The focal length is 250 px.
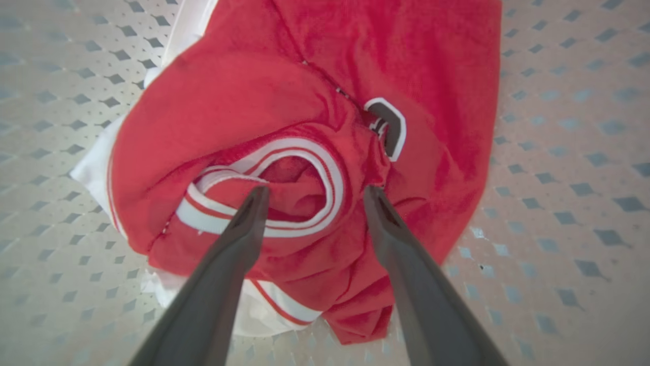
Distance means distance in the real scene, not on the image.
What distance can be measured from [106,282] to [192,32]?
0.152 meters

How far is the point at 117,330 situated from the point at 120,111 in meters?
0.119

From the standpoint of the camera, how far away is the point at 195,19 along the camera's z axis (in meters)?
0.142

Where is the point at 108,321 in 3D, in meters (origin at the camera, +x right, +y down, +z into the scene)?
(-0.113, 0.076, 0.122)

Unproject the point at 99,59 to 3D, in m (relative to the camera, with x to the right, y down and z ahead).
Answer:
(-0.113, -0.058, 0.118)

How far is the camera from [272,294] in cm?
13.3

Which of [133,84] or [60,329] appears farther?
[133,84]

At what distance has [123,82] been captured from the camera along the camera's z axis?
0.133 m

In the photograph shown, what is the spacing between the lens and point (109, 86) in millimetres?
127

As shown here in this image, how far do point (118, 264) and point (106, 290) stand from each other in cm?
1.6

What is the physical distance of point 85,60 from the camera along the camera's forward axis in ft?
0.367

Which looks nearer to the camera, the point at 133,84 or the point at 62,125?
the point at 62,125

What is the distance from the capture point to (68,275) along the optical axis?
120mm

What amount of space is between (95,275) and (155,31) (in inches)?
5.48

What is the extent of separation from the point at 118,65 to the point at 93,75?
0.014m

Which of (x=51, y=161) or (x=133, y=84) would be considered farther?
(x=133, y=84)

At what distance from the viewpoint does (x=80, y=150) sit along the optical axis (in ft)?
0.410

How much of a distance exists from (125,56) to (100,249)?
0.110 m

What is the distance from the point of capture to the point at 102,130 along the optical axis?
13.2 centimetres

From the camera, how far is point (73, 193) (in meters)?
0.126

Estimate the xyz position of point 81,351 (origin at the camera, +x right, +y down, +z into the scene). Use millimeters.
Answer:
(-114, 82, 106)
